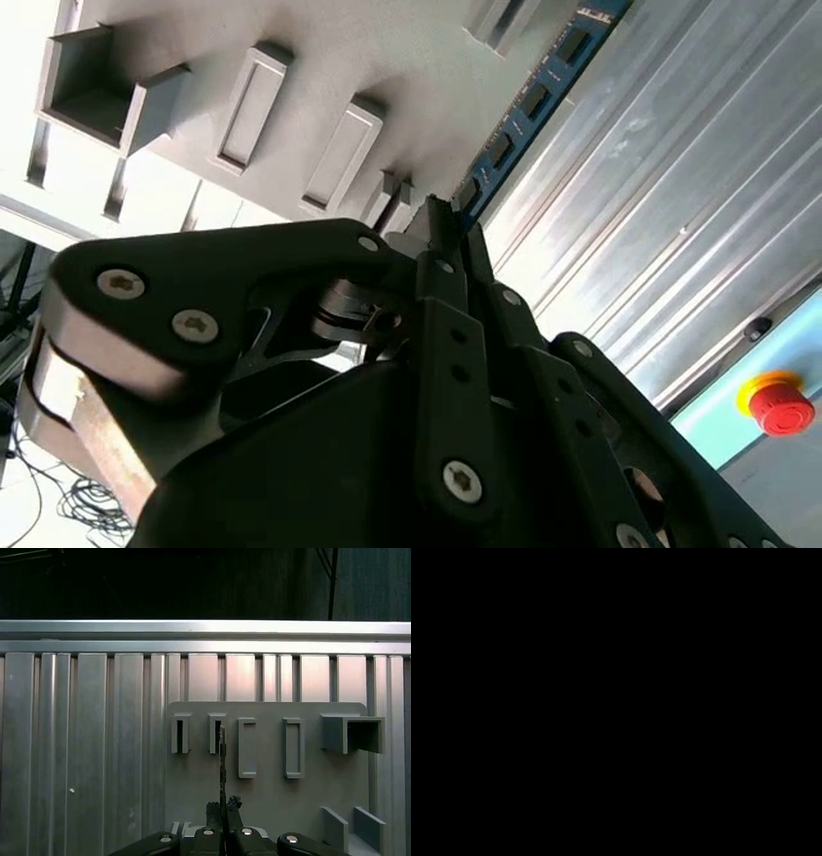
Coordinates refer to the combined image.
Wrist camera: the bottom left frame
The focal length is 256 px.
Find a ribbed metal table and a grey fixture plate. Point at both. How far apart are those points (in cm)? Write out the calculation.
Ribbed metal table: pixel (83, 741), depth ≈ 26.7 cm
Grey fixture plate: pixel (269, 804), depth ≈ 25.8 cm
Difference across the image ≈ 20.3 cm
Depth difference = 26.7 − 25.8 = 0.9 cm
Total distance = √(difference across the image² + depth difference²) = √(20.3² + 0.9²) = 20.3 cm
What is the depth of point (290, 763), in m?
0.250
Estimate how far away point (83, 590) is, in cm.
111.0
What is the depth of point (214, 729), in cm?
24.2
